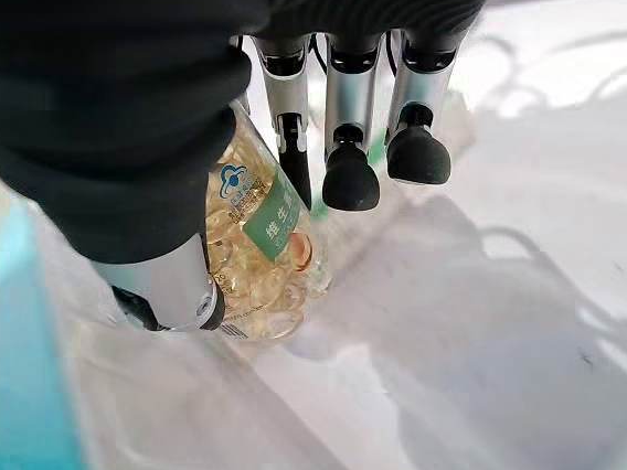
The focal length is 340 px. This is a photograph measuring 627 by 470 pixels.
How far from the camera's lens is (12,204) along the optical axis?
438 mm

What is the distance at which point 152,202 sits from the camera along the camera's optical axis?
5.1 cm

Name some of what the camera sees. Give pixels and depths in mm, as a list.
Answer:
- medicine bottle (255,262): 105 mm

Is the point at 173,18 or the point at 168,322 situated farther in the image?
the point at 168,322

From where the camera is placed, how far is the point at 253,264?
10.5 centimetres

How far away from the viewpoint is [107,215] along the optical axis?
1.99 inches

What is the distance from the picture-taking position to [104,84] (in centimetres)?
3.9

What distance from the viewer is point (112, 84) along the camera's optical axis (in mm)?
39

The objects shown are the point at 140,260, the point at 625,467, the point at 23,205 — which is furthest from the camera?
the point at 23,205

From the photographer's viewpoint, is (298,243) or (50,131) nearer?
(50,131)

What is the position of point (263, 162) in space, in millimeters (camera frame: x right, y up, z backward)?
(-15, 21, -98)

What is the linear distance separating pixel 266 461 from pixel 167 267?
0.133m

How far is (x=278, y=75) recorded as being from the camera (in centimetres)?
10.6

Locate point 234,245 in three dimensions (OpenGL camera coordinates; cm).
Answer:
(-2.3, -0.3, -9.9)

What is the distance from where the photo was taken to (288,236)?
0.111 metres

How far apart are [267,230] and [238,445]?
12.4 centimetres

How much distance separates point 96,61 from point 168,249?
3.2cm

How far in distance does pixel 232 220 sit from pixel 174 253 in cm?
3.2
